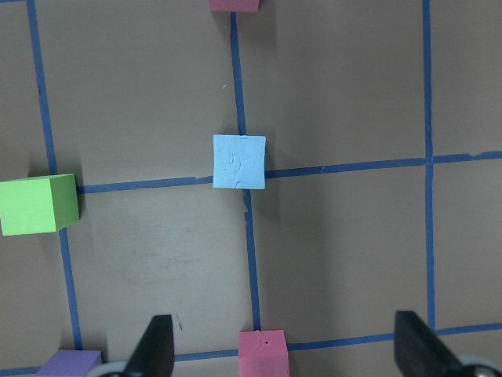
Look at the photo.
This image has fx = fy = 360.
1. how far to strafe and how far to raise or lower to aim at the pink cube at (262, 349)
Left: 3 mm / down: 174 mm.
2. Tell me whether the green cube at (37, 204) is above or below the gripper axis in the wrist view, and how far.
Up: 13 mm.
3. What's the horizontal offset of the green cube at (37, 204) from the tool tip in this view?
Left: 256 mm.
4. Camera-to-pink cube at (262, 349) range?
About 455 mm.
5. How far forward along the gripper's axis does the green cube at (37, 204) sit relative to the gripper's fingertips?
About 248 mm.
